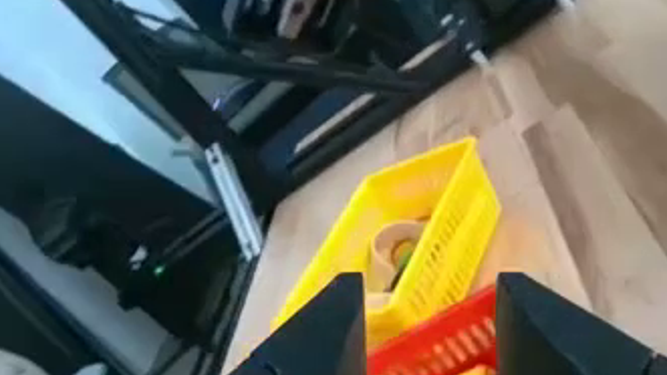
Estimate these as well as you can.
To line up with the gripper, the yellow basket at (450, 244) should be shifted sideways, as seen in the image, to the left.
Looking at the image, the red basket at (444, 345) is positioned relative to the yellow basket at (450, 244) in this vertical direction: down.
